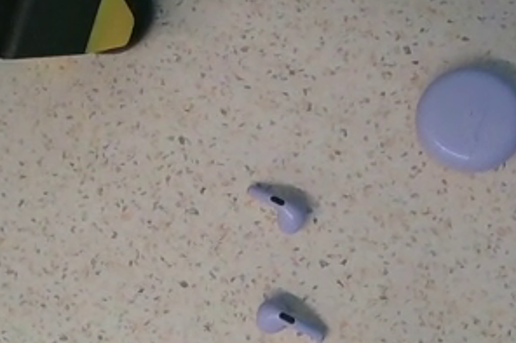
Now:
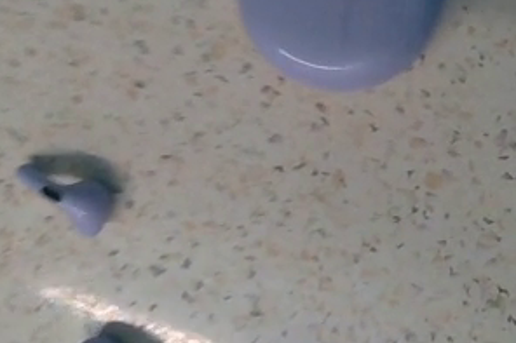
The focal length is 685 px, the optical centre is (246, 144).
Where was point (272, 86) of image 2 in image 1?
[418, 166]
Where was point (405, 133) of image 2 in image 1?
[489, 203]
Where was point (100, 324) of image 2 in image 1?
[275, 294]
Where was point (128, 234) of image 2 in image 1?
[309, 238]
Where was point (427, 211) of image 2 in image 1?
[496, 248]
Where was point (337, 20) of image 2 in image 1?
[471, 131]
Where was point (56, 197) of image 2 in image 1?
[281, 202]
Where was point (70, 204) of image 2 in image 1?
[287, 208]
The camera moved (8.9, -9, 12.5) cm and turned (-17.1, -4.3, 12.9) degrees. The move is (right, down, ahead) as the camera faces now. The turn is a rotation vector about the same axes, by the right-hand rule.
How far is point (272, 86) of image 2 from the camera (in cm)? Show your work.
In image 1: (418, 166)
Lens distortion: small
With the camera's turn undone = (418, 166) rotated by (17.1, 4.3, -12.9) degrees = (459, -92)
Parallax in x = 459 - 272 = 187 px
Pixels from centre = 459 - 246 = 213 px
Depth = (focal length · move right - pixels from centre · move ahead) / parallax = (685 · 8.9 - 213 · 12.5) / 187 = (6096.5 - 2662.5) / 187 = 3434 / 187 = 18.4 cm
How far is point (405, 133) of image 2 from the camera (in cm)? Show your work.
In image 1: (489, 203)
Lens distortion: small
With the camera's turn undone = (489, 203) rotated by (17.1, 4.3, -12.9) degrees = (541, -70)
Parallax in y = -70 - 133 = -203 px
Pixels from centre = -70 - 144 = -214 px
Depth = (focal length · move down - pixels from centre · move ahead) / parallax = (685 · (-9) - (-214) · 12.5) / (-203) = (-6165 - (-2675)) / (-203) = -3490 / (-203) = 17.2 cm
